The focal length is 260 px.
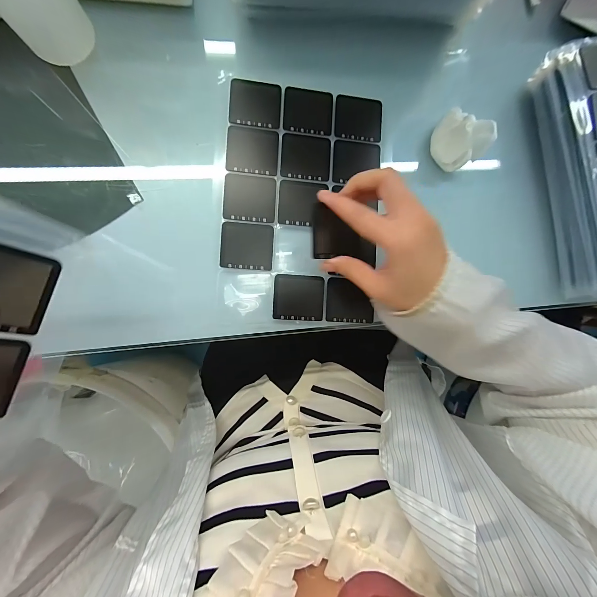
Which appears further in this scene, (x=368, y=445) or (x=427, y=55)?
(x=427, y=55)

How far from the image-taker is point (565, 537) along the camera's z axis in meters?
0.179

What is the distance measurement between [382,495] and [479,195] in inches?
15.91

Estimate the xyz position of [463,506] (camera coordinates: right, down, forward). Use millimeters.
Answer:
(131, 165, 208)

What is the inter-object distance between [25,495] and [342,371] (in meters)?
0.348

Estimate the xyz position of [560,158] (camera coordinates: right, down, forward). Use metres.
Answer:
(0.304, -0.162, 0.304)

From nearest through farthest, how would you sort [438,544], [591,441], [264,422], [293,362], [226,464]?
[438,544] → [591,441] → [226,464] → [264,422] → [293,362]

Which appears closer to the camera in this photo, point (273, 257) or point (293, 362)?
point (273, 257)

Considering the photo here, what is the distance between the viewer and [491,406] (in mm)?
296

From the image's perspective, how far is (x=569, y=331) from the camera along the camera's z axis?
27.6 centimetres

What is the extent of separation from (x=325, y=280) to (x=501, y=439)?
23.5 cm

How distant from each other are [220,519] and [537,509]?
25.8cm

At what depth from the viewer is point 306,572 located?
0.177 metres

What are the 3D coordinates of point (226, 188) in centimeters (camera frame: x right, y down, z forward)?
(-7.8, -11.9, 28.4)

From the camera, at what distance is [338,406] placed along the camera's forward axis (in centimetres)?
35.8

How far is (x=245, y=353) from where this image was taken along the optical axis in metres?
0.475

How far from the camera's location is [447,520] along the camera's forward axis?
0.175 metres

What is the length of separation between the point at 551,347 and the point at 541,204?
7.83 inches

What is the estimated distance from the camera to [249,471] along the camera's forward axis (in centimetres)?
26.1

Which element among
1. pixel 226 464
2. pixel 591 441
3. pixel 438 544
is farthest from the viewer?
pixel 226 464

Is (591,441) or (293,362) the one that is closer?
(591,441)

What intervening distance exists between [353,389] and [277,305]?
18.2cm

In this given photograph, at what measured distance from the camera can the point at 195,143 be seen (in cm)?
40.9
